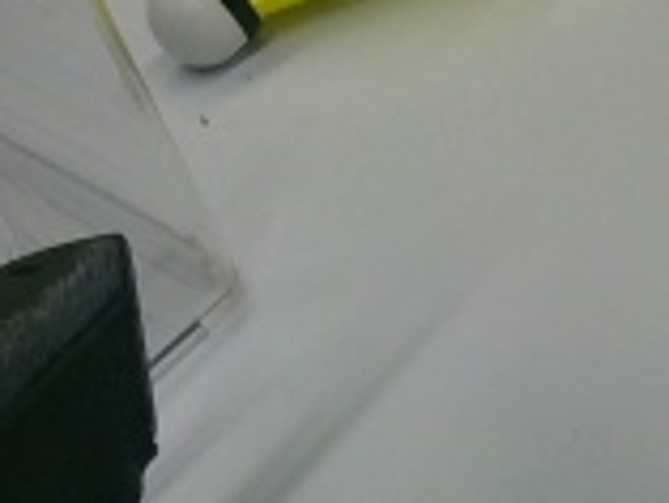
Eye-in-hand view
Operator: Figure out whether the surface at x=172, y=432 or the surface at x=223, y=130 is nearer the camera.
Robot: surface at x=172, y=432
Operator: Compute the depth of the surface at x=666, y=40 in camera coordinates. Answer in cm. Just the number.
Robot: 22.2
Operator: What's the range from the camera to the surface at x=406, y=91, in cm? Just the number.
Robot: 23.5
